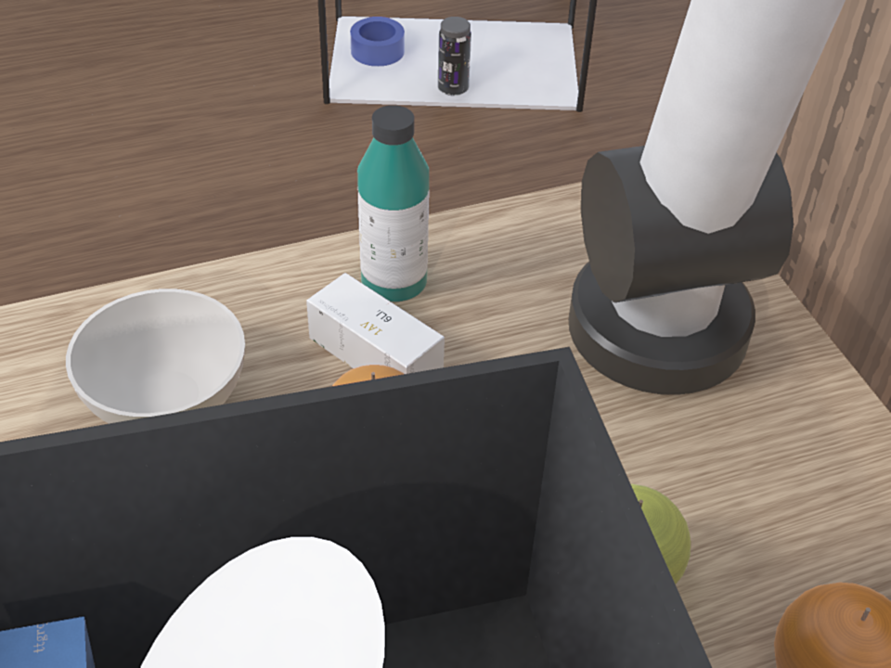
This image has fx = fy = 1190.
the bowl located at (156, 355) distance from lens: 87 cm
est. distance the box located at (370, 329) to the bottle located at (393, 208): 9 cm
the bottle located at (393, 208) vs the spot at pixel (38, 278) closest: The bottle located at (393, 208)
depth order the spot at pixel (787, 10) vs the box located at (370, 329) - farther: The box located at (370, 329)
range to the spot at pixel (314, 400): 57 cm
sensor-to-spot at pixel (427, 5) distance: 262 cm
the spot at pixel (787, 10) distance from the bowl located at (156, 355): 50 cm
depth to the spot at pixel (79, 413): 84 cm
